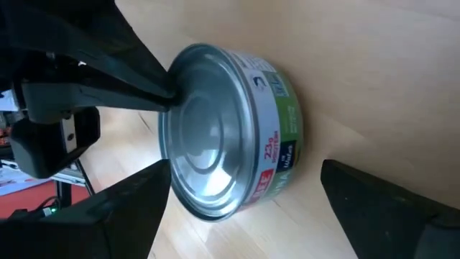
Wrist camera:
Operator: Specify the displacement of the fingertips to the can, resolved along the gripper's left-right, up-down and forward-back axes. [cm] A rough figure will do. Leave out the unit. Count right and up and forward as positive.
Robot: (-1, +2, -1)
